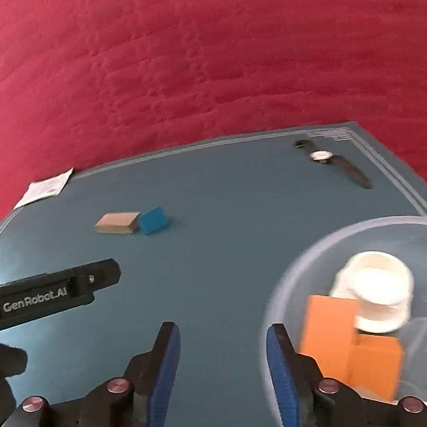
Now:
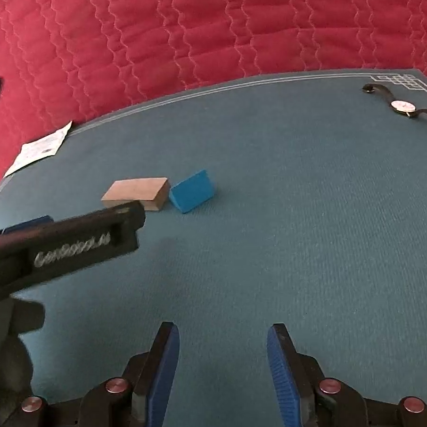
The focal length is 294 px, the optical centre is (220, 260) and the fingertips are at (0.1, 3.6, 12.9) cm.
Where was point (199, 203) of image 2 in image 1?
[158, 228]
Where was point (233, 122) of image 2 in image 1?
[191, 174]
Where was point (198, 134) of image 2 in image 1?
[166, 183]
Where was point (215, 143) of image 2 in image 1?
[176, 189]
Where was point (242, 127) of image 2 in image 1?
[196, 178]
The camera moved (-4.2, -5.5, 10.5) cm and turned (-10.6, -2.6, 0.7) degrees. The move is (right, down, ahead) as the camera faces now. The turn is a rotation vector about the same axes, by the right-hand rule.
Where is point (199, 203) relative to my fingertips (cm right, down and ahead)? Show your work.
Same point in image 1: (158, 228)
Lens distortion: small
Corrected for the turn = (158, 228) rotated by (10.6, 2.6, -0.7) degrees = (169, 172)
Shift in y = 172 - 203 = -31 px
Pixels from centre = 172 - 260 = -88 px
Depth = (focal length * move down - pixels from centre * move ahead) / shift = (294 * (-5.5) - (-88) * 10.5) / (-31) = (-1617 - (-924)) / (-31) = -693 / (-31) = 22.4 cm
Right of the camera = (x - centre x) * depth / focal length = (199 - 220) * 22.4 / 294 = -1.6 cm
Down from the camera = (y - centre y) * depth / focal length = (203 - 260) * 22.4 / 294 = -4.3 cm
From the fingertips = (right, down, depth) - fingertips = (-1.6, -4.3, 22.4) - (0.1, 3.6, 12.9) = (-1.7, -7.9, 9.5) cm
Between the fingers? no
